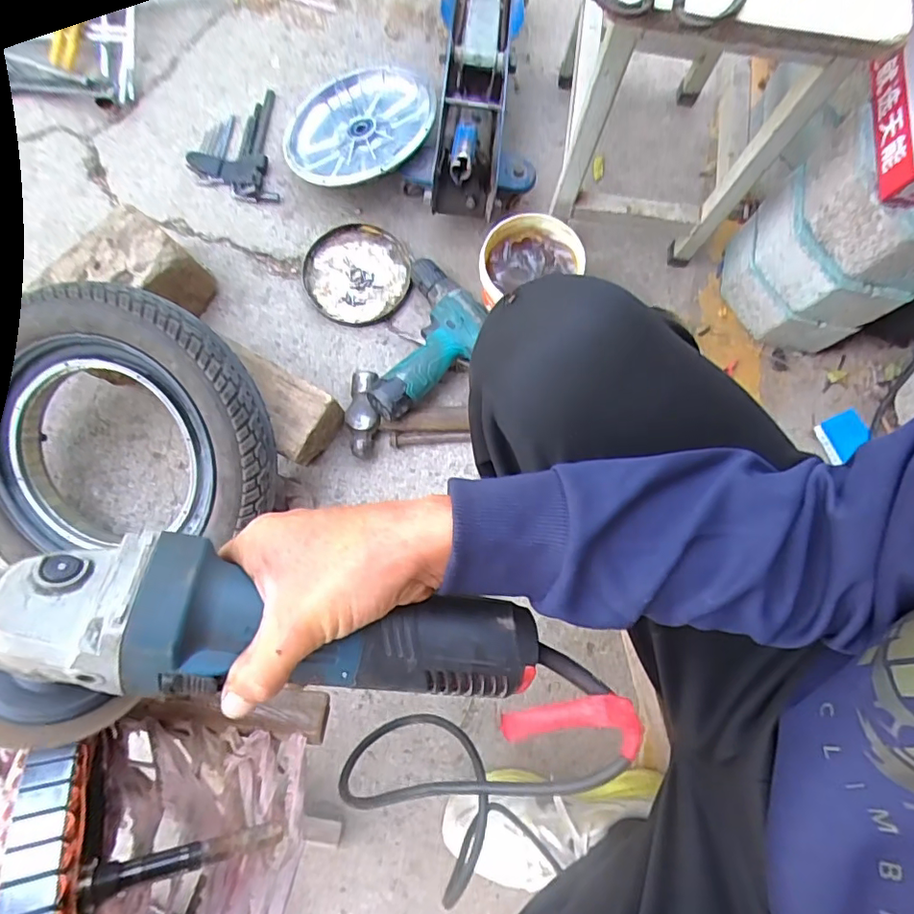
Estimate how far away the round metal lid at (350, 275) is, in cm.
74.3
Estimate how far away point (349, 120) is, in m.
0.720
